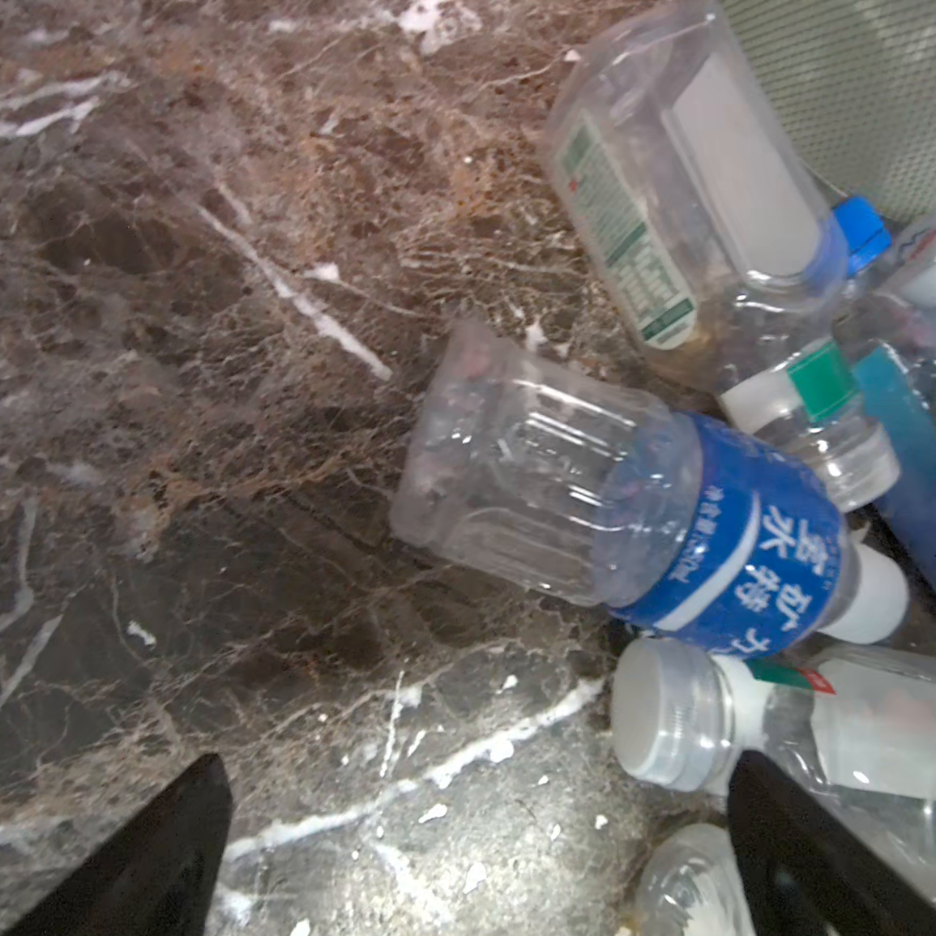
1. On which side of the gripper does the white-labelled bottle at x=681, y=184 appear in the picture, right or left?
Right
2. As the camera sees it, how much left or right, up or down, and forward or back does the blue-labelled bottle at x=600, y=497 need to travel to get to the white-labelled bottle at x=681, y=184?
3.3 centimetres to the right, 9.0 centimetres up, 3.1 centimetres forward
